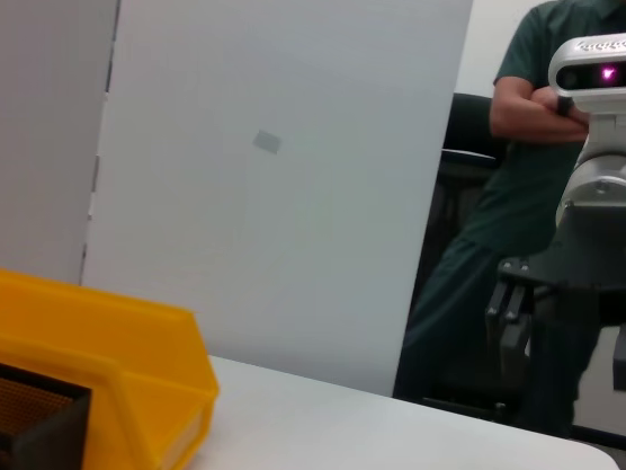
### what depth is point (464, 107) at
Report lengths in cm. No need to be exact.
I'd say 226 cm.

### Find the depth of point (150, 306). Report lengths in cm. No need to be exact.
Roughly 56 cm from the viewpoint.

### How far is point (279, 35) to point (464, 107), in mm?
About 1584 mm, straight-line.

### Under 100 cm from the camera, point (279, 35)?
Yes

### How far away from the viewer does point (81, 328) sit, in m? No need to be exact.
I'd estimate 0.56 m.

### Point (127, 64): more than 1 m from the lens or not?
No

